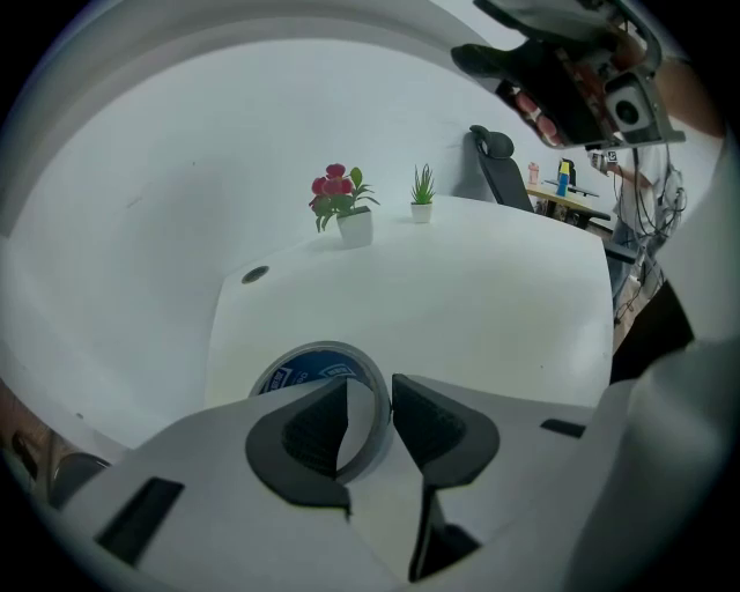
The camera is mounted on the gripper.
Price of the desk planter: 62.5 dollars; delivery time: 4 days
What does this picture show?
It shows a wide-angle view from a gripper over a white table that holds a roll of tape and two potted plants.
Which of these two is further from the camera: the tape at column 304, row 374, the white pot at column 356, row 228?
white pot
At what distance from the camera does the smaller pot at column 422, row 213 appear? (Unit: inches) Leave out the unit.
14.8
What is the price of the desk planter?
The desk planter costs 62.5 dollars.
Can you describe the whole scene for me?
A gripper with dark fingers reaches over a white table, with a roll of tape right by its fingertips. Two potted plants stand toward the back of the table, one with flowers and one with spiky leaves. Off to the right there is an office chair, another table and a person with cables around them.
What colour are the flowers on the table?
The flowers are red.
